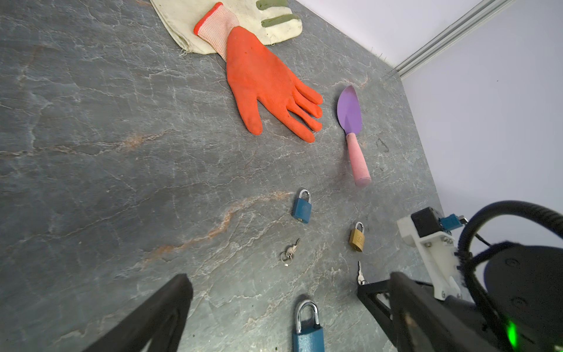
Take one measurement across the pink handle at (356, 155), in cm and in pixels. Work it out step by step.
Real size ≈ 10.3 cm
Edge pixels: (351, 132), (364, 186)
Size in the image = sqrt((364 - 351)^2 + (186 - 132)^2) = 56 px
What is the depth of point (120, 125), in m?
0.186
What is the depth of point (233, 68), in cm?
26.1
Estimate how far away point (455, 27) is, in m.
0.576
